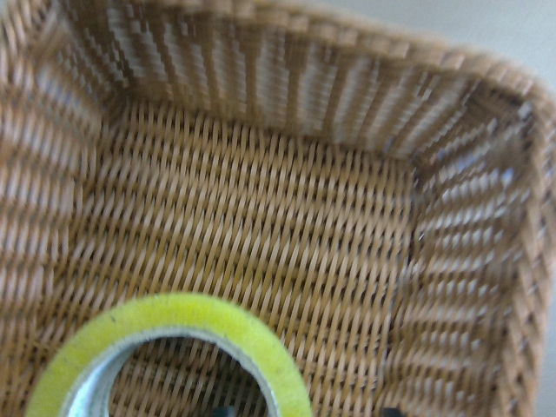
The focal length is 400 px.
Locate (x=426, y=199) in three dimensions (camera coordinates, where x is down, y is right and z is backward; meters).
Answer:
(-0.007, 0.089, -0.243)

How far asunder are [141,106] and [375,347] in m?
0.203

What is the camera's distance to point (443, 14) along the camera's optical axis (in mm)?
313

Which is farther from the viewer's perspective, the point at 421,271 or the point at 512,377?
the point at 421,271

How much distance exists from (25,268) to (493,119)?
249 mm

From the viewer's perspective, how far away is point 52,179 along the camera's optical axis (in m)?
0.216

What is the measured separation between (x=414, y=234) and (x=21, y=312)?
0.221 m

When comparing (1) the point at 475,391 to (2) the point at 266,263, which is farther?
(2) the point at 266,263

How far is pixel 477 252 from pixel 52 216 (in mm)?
226

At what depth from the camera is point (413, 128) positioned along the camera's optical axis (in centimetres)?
22.6

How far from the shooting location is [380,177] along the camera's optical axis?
252mm

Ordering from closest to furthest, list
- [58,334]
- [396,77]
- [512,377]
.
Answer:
1. [512,377]
2. [396,77]
3. [58,334]

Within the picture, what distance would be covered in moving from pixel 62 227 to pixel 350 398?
18.9cm

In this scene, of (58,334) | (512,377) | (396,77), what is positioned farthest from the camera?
(58,334)

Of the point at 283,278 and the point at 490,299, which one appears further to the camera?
the point at 283,278

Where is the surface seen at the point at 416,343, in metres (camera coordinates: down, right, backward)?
(0.072, 0.075, -0.219)

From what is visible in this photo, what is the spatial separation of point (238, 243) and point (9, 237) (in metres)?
0.116

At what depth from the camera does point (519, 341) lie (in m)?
0.177

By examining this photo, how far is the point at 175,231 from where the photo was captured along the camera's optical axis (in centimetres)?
24.1

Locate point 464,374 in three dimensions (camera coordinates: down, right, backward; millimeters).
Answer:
(78, 89, -193)

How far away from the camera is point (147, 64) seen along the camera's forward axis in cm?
22.6

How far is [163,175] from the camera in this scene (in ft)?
0.806

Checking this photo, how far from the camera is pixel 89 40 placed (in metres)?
0.214
